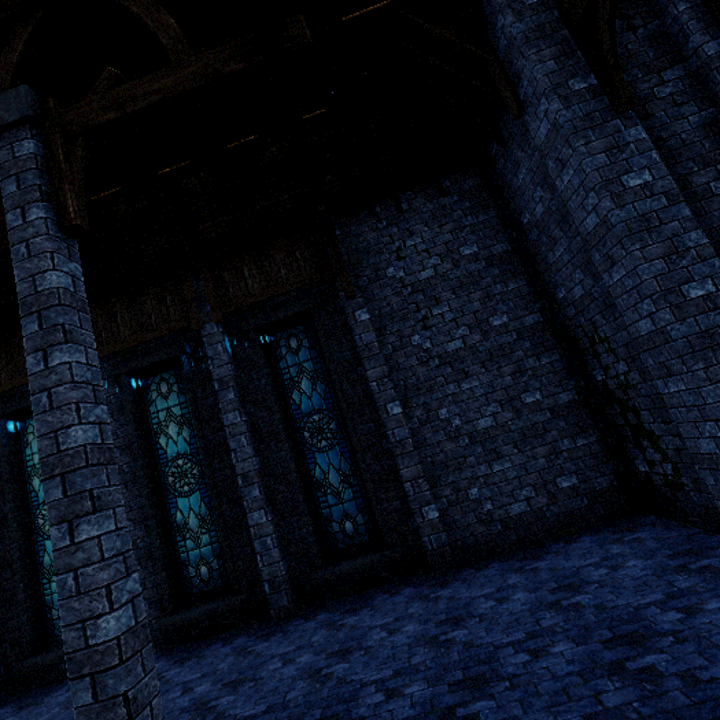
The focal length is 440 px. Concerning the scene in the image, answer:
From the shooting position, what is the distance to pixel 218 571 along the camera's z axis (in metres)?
8.58

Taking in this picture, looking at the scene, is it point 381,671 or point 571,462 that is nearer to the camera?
point 381,671

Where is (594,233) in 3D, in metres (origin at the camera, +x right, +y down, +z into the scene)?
(3.03, -1.65, 5.91)

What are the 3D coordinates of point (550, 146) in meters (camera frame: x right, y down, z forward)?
(2.60, -2.95, 6.16)

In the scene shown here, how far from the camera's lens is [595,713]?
3.51 metres

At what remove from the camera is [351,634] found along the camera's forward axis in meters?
6.35

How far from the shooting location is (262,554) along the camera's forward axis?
8.09 m

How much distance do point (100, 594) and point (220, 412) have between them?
17.9 feet

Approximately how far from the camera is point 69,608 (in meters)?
3.58

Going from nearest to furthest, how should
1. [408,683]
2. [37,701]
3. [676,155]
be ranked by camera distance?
[408,683]
[676,155]
[37,701]

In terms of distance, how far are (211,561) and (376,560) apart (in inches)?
130

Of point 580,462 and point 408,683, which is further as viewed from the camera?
point 580,462

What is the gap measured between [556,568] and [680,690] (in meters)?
3.09

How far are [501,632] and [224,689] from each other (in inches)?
144

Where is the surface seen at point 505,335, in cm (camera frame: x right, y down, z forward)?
(274, -48, 856)

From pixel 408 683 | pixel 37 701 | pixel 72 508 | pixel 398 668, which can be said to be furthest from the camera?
pixel 37 701

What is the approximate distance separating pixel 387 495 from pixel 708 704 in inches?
214

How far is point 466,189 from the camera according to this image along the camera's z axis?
30.0ft

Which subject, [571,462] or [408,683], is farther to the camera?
[571,462]

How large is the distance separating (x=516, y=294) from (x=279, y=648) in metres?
7.32

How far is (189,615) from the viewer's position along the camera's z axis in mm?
8078

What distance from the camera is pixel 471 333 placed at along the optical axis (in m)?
8.61

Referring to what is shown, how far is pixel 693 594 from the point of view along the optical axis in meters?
4.80
